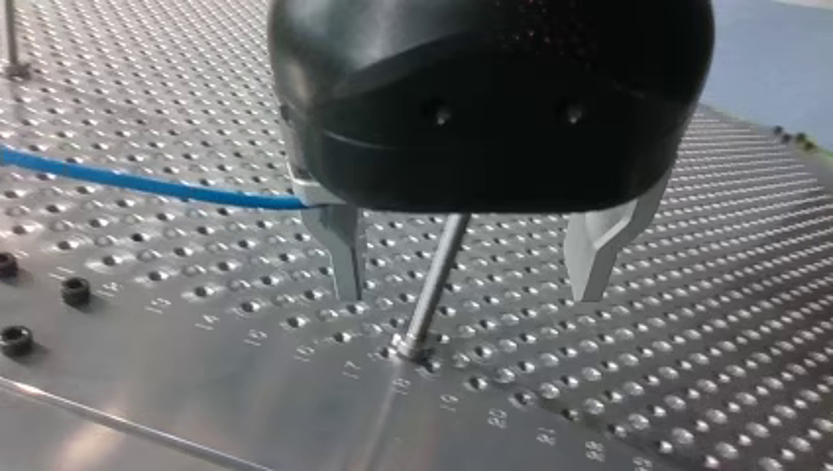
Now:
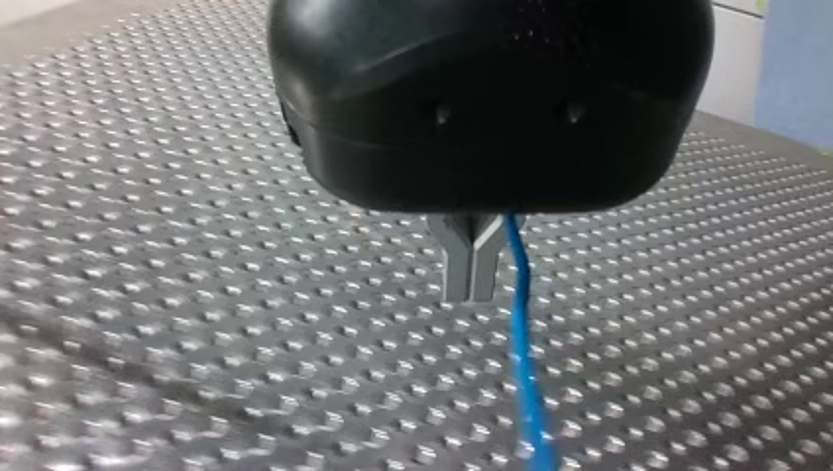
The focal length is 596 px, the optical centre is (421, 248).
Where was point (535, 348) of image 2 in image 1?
hidden
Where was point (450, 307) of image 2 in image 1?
hidden
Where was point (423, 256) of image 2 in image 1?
hidden
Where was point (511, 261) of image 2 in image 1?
hidden
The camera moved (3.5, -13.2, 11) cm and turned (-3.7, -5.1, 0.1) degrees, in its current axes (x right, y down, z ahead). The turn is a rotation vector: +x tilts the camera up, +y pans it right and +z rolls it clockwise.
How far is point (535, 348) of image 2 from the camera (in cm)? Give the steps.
Same point in image 1: hidden, so can't triangulate
Estimated depth ≈ 30.8 cm
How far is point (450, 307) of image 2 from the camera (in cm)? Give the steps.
Same point in image 1: hidden, so can't triangulate
Estimated depth ≈ 32.0 cm
